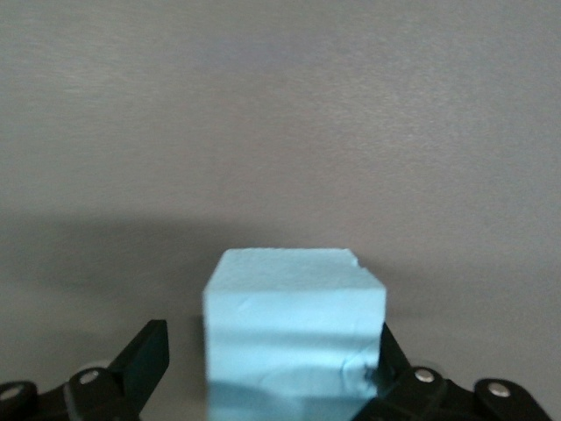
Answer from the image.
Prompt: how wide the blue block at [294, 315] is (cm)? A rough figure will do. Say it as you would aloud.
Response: Six centimetres.

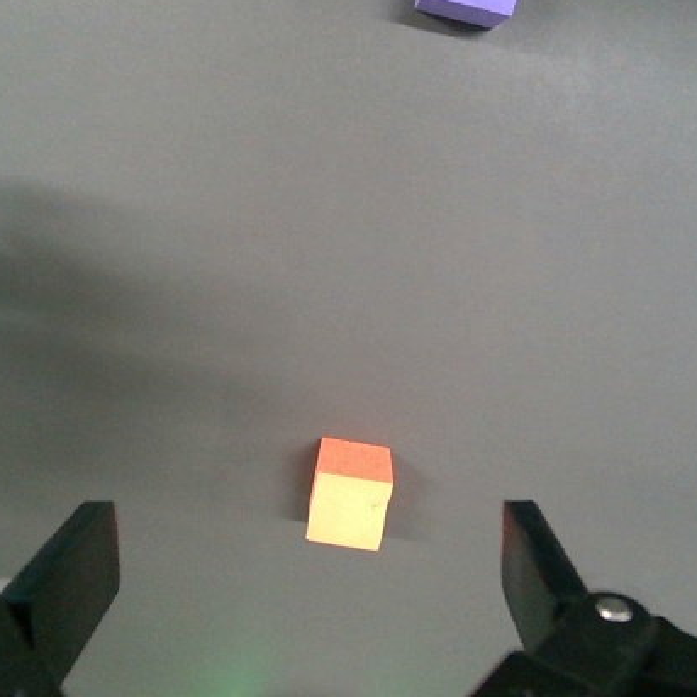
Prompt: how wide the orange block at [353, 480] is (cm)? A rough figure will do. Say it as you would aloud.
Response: Six centimetres.

